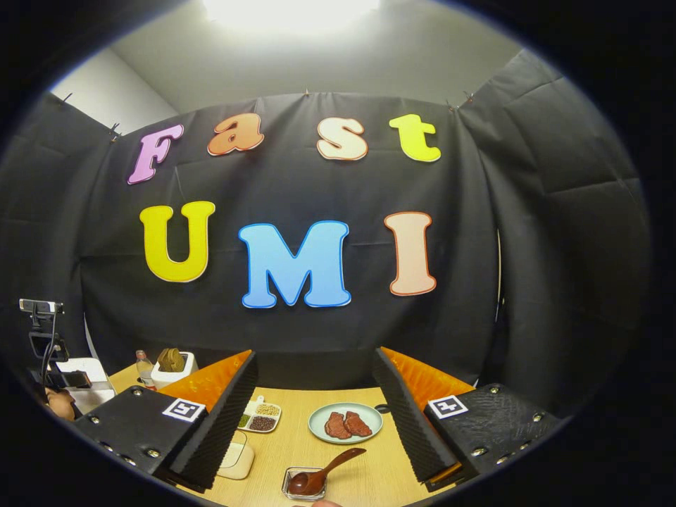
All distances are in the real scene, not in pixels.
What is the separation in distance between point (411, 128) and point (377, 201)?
461 mm

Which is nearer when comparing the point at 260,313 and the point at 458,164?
the point at 260,313

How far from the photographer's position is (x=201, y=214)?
0.684 metres

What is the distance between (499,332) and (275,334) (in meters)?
0.883

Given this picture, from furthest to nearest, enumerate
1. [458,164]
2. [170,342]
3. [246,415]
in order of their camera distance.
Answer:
[458,164]
[170,342]
[246,415]

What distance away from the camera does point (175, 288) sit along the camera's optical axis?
658 millimetres

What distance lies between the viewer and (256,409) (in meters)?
0.525

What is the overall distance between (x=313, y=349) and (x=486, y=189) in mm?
1002

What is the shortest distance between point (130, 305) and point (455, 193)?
1.392 meters

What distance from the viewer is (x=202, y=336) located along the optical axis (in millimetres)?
657

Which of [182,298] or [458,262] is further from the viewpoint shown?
[458,262]

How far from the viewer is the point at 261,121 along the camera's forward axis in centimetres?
74.5

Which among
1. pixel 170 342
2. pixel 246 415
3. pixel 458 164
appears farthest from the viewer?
pixel 458 164

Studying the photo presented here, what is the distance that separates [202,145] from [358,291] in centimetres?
88.6

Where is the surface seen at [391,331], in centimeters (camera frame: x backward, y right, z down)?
(-71.9, 19.0, 30.0)

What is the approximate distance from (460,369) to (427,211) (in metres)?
0.729

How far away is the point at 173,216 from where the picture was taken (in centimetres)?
67.1

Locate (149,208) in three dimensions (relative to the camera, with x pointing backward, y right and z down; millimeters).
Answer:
(-628, -715, -205)

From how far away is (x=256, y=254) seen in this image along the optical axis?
70.1cm

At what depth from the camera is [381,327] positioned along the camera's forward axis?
0.718 meters

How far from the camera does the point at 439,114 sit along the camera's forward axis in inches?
32.83

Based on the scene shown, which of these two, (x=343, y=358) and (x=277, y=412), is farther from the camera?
(x=343, y=358)

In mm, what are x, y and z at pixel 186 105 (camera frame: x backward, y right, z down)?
(-936, -971, -1165)
